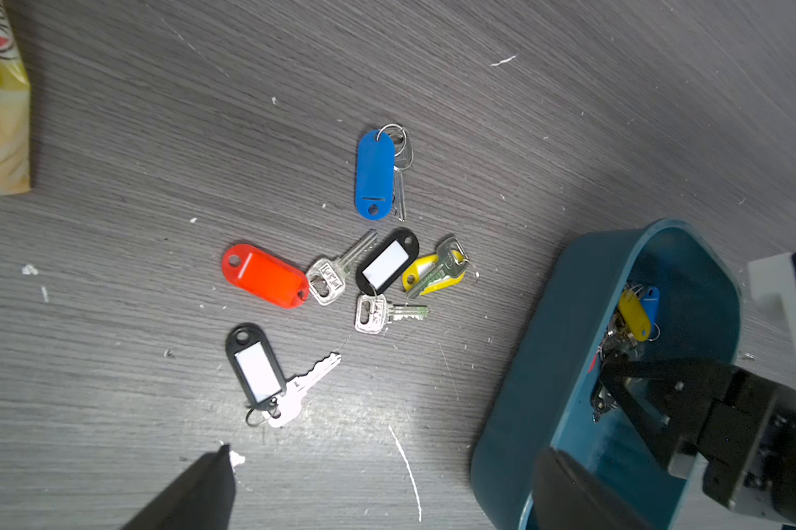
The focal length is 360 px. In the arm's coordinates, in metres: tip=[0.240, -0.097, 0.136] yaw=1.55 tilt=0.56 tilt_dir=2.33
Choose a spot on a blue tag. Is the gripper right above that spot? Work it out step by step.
Blue tag: pixel (376, 153)
Where the gripper would land: (289, 348)
Gap right in the picture ≈ 0.052 m
Gap up in the picture ≈ 0.107 m
Picture right, in the arm's axes = (cos(yaw), sin(yaw)) = (cos(1.55), sin(1.55)) = (0.021, 1.000)
Picture up, in the arm's axes = (-sin(yaw), cos(yaw)) = (-1.000, 0.021)
Move = gap right × picture right + gap up × picture up = 0.052 × (0.021, 1.000) + 0.107 × (-1.000, 0.021) = (-0.106, 0.054) m
Goal = tip + move = (0.240, -0.097) + (-0.106, 0.054) = (0.134, -0.043) m
Length of the move = √((-0.106)² + 0.054²) = 0.119 m
Lined up (within 0.02 m)? 0.119 ≥ 0.02, so no
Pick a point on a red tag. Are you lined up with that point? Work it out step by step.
Red tag: pixel (270, 279)
Where the gripper would land: (289, 348)
Gap right in the picture ≈ -0.010 m
Gap up in the picture ≈ 0.040 m
Picture right, in the arm's axes = (cos(yaw), sin(yaw)) = (cos(1.55), sin(1.55)) = (0.021, 1.000)
Picture up, in the arm's axes = (-sin(yaw), cos(yaw)) = (-1.000, 0.021)
Move = gap right × picture right + gap up × picture up = -0.010 × (0.021, 1.000) + 0.040 × (-1.000, 0.021) = (-0.040, -0.009) m
Goal = tip + move = (0.240, -0.097) + (-0.040, -0.009) = (0.200, -0.106) m
Length of the move = √((-0.040)² + (-0.009)²) = 0.041 m
Lined up (within 0.02 m)? 0.041 ≥ 0.02, so no
